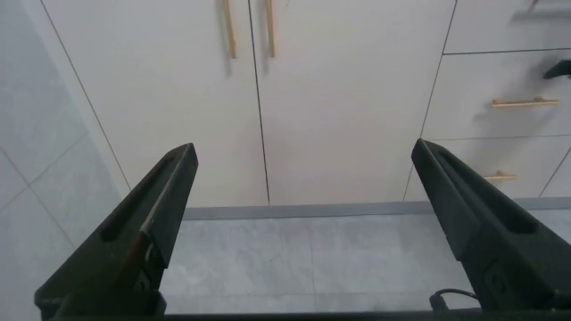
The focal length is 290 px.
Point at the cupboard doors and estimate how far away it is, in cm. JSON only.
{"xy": [178, 98], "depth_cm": 67.1}
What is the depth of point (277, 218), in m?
0.997
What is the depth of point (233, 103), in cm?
68.3
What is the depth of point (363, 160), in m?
0.796
